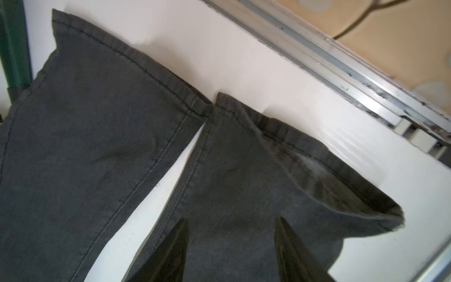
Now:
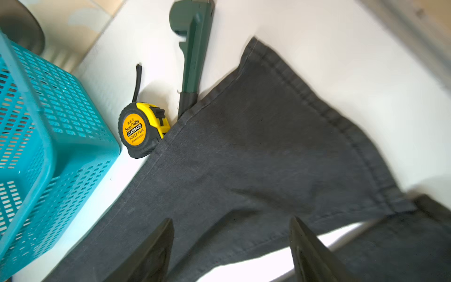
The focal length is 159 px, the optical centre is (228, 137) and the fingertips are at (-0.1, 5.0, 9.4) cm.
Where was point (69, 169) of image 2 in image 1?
out of view
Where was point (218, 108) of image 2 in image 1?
[48, 89]
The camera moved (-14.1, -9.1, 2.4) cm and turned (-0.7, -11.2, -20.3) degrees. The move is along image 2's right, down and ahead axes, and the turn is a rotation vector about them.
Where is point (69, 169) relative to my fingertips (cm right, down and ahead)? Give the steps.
Match in image 1: out of view, so can't triangulate
Depth ≈ 19.5 cm
Right of the camera ≈ -19.7 cm
Down from the camera ≈ 3.7 cm
From the fingertips = (right, down, depth) - fingertips = (-19.7, 3.7, 19.5) - (-0.1, 5.0, 9.4) = (-19.6, -1.3, 10.1) cm
If I closed now, would that point be between the fingertips? no
